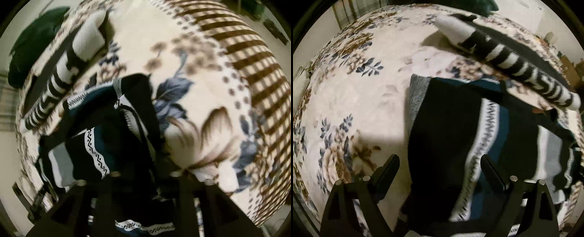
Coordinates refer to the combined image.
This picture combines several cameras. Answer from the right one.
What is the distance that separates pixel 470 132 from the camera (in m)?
0.137

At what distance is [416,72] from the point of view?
0.648 feet

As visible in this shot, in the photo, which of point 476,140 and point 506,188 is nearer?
point 506,188

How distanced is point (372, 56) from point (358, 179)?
28.0 cm

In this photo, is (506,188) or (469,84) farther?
(469,84)

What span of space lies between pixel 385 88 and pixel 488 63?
0.733 feet

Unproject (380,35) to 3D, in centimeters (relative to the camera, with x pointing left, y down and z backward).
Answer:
(20.1, -29.7, -25.2)

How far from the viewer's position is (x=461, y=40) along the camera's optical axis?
18.5cm

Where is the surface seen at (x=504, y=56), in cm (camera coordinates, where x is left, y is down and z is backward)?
(-13.5, -14.1, -17.5)

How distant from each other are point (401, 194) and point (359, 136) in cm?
11.3

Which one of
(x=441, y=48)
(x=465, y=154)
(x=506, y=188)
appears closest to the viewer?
(x=506, y=188)

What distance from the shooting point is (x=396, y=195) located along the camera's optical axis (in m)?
0.131

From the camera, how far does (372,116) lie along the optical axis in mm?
166

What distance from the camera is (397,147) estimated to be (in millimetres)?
154

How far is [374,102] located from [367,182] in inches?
5.87

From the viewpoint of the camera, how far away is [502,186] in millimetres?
65

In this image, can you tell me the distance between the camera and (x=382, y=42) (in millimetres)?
237
